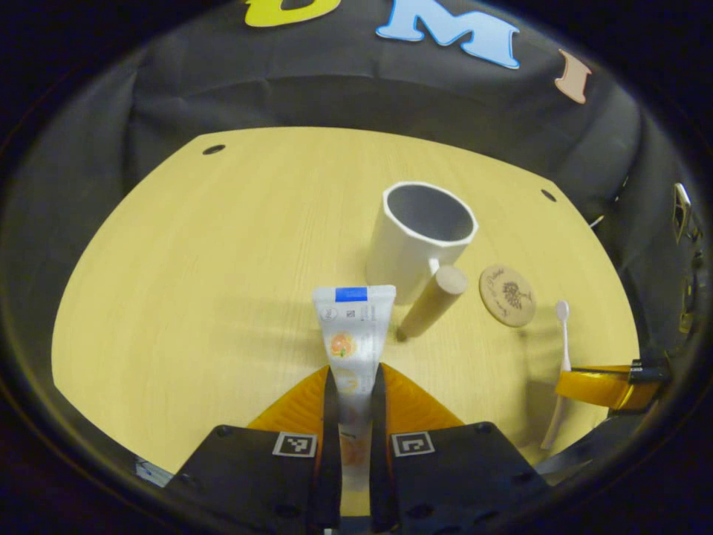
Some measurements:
- Measure how far the surface at 172,218 and the surface at 540,329 are from each other. In inches, please.
- 21.5 inches.
- ok so the surface at 278,128 and the surface at 498,242, which one is further away from the camera in this shot
- The surface at 278,128.
- The surface at 302,300 is less than 17 inches from camera, true? Return a boolean.
- True
